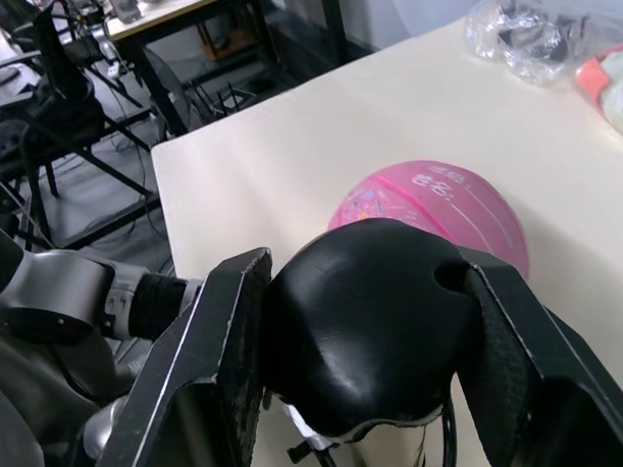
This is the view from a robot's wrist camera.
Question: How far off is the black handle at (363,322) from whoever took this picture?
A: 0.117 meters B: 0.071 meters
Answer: B: 0.071 meters

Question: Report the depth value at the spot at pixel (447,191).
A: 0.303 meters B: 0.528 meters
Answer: A: 0.303 meters

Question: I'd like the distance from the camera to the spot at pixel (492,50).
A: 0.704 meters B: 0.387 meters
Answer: A: 0.704 meters

